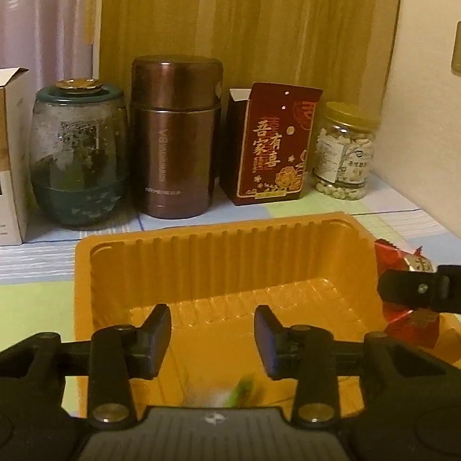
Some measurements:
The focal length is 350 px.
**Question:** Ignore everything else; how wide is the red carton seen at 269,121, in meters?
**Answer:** 0.115 meters

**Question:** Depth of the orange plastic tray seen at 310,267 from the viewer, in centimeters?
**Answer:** 34.8 centimeters

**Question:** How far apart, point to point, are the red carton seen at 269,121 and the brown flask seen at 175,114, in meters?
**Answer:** 0.123 meters

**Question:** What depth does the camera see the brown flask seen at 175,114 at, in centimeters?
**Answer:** 37.7 centimeters

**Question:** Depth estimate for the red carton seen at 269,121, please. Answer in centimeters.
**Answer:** 42.5 centimeters

